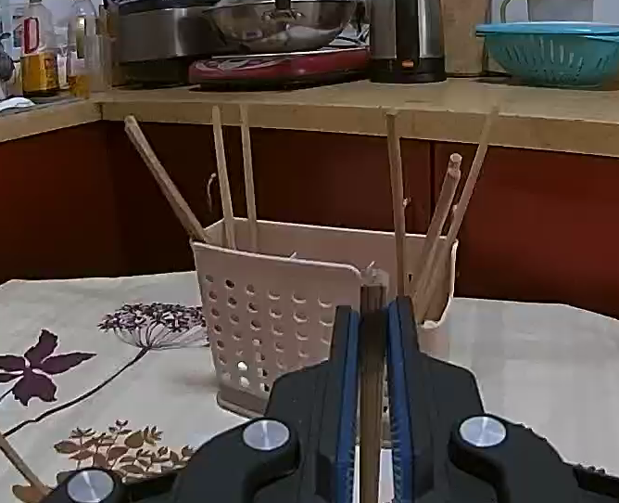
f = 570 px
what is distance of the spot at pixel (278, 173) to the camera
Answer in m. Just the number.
0.869

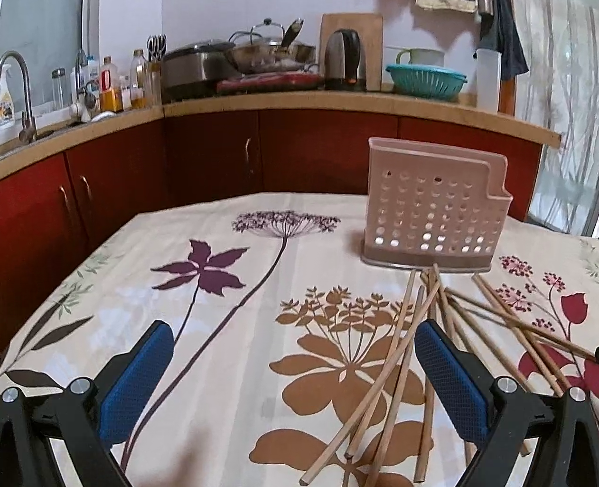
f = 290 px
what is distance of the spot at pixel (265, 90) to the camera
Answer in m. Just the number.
0.793

